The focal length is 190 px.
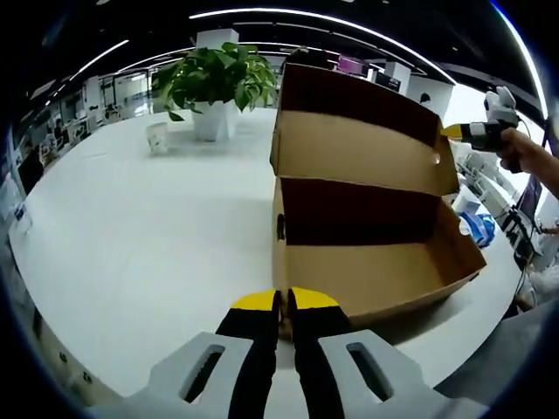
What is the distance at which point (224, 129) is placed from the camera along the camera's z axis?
494 mm

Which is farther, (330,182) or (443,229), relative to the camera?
(443,229)

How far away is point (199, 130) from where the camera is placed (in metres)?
0.478

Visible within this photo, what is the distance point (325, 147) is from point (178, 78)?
40.1 centimetres

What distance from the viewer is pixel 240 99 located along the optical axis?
1.194 feet

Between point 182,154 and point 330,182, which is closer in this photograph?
point 330,182

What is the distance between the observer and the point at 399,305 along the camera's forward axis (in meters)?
0.108

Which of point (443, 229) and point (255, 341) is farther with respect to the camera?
point (443, 229)

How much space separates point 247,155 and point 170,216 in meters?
0.252

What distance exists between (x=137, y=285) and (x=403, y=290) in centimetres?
34.2

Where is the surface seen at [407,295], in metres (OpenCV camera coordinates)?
(0.155, 0.112, 0.179)

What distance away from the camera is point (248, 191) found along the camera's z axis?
1.097ft

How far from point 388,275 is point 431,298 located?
0.281 ft

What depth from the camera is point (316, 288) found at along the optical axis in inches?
7.51

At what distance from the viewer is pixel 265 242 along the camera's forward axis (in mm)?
251

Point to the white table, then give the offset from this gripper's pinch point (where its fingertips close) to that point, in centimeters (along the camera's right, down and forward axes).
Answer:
(148, 227), offset (-21.8, -1.9, 11.2)

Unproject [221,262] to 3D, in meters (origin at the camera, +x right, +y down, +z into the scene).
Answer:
(-0.082, 0.069, 0.217)

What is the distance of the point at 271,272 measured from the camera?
0.217 meters
